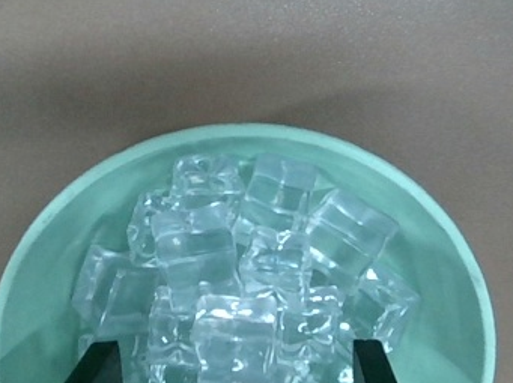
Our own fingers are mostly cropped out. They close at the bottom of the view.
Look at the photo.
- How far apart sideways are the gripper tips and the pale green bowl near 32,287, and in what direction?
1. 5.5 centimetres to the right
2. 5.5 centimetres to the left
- 2
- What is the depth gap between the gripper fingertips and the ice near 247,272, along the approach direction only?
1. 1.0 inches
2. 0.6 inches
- 2
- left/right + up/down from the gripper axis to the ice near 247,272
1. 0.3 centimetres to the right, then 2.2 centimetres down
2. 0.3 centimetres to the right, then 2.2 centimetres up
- 2
